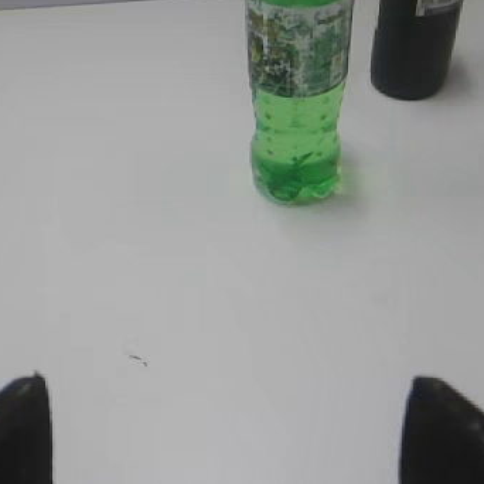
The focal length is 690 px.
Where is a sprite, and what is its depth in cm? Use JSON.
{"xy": [297, 60], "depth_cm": 38.6}
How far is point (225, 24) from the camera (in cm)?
65.1
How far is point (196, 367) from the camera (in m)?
0.403
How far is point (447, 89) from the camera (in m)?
0.562
